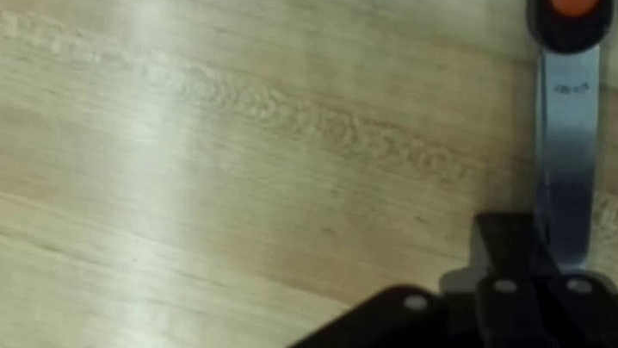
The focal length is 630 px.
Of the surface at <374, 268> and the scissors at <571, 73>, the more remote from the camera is the surface at <374, 268>.
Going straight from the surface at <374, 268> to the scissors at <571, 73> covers 7.4 centimetres.
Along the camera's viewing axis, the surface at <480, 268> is 14.3 centimetres out.
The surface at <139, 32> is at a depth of 17.8 centimetres.
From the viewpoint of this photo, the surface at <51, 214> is 19.6 centimetres away.
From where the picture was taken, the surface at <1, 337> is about 21.0 centimetres away.
